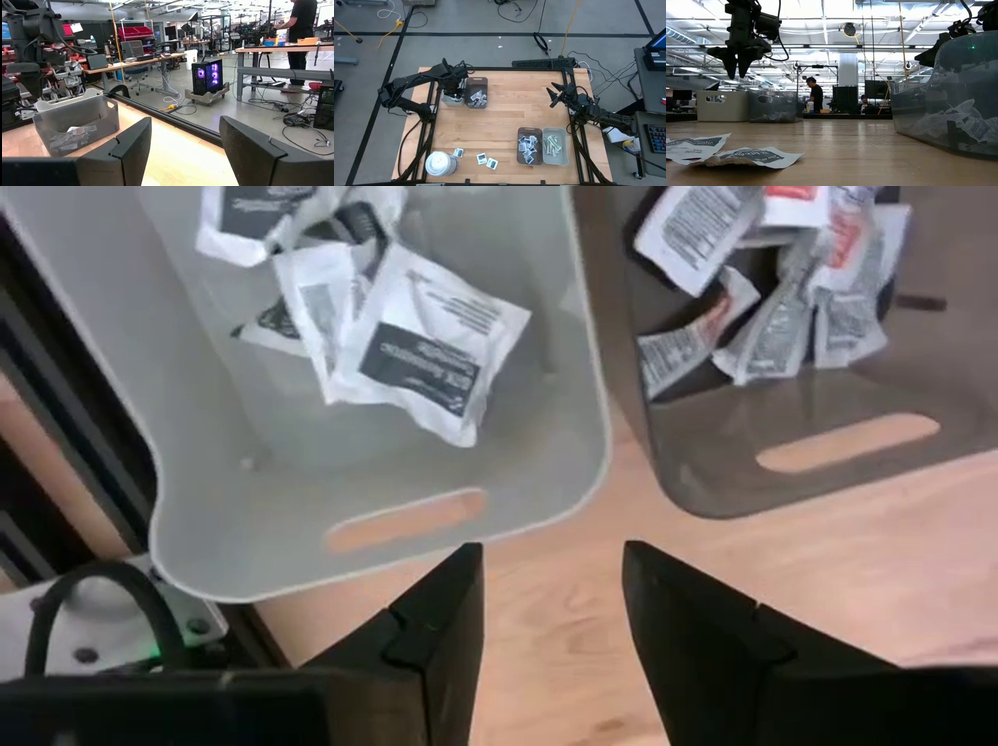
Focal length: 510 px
<question>how far ahead of the gripper tips is the darker tray near (704, 466) along its axis</question>
<answer>roughly 6.8 centimeters</answer>
<question>In the left-right direction, how far is the darker tray near (704, 466) from the fingers?</question>
<answer>right: 5.9 centimeters</answer>
